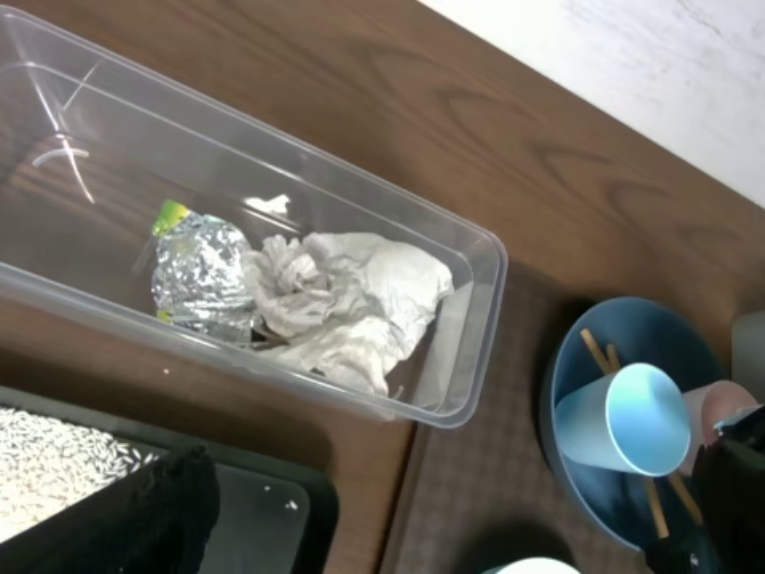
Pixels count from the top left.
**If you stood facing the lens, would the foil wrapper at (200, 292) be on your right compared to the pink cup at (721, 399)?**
Yes.

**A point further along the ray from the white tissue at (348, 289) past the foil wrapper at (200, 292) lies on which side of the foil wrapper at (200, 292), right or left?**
Left.

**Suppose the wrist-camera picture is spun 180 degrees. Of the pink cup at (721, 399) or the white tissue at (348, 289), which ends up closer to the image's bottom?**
The white tissue.

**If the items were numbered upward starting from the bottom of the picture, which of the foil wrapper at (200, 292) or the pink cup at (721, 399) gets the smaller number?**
The pink cup.

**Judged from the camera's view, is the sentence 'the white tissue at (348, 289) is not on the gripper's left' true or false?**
False.

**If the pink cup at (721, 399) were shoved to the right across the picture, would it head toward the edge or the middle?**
The edge.

